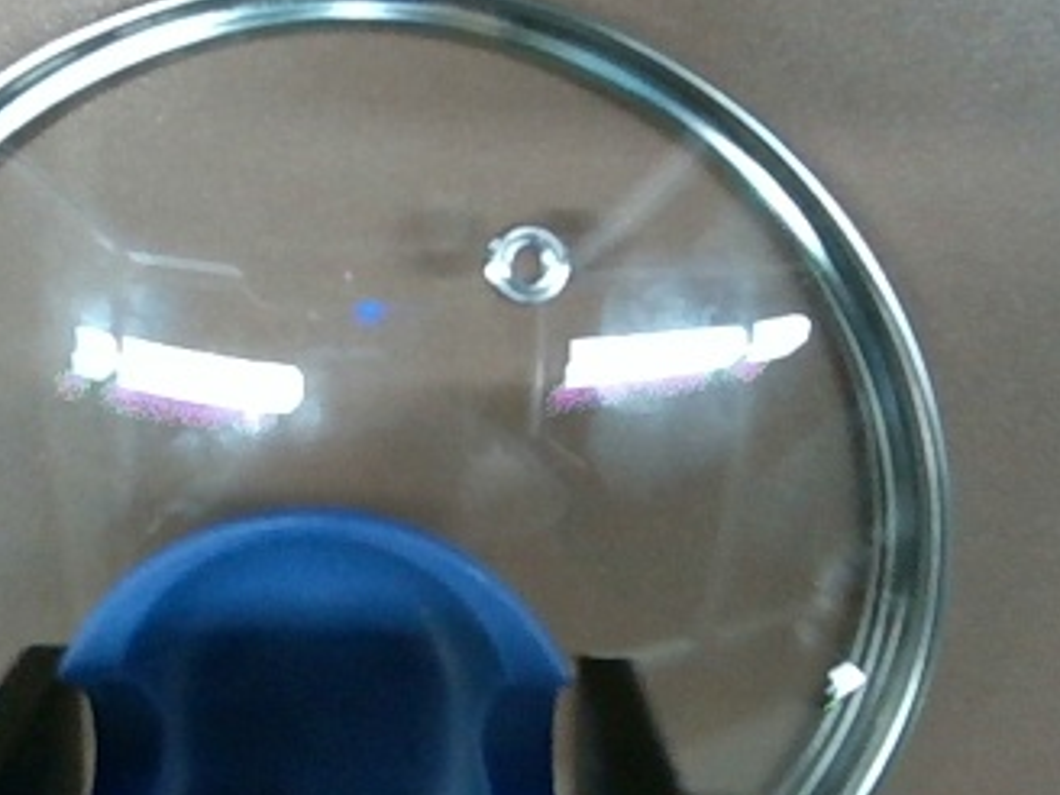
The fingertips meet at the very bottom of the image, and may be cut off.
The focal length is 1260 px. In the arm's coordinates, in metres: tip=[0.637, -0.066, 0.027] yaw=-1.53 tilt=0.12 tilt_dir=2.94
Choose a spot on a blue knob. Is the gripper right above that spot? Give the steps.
Blue knob: pixel (311, 786)
Where the gripper would land: (325, 759)
Offset right in the picture ≈ 0.000 m
Offset up in the picture ≈ 0.010 m (measured parallel to the ground, though from here the point appears below the landing spot)
Picture right, in the arm's axes = (cos(yaw), sin(yaw)) = (cos(-1.53), sin(-1.53)) = (0.041, -0.999)
Picture up, in the arm's axes = (-sin(yaw), cos(yaw)) = (0.999, 0.041)
Move = offset right × picture right + offset up × picture up = 0.000 × (0.041, -0.999) + 0.010 × (0.999, 0.041) = (0.010, 0.000) m
Target = tip + move = (0.637, -0.066) + (0.010, 0.000) = (0.647, -0.066) m
Length of the move = √(0.010² + 0.000²) = 0.010 m
Lined up (within 0.02 m)? 0.010 < 0.02, so yes
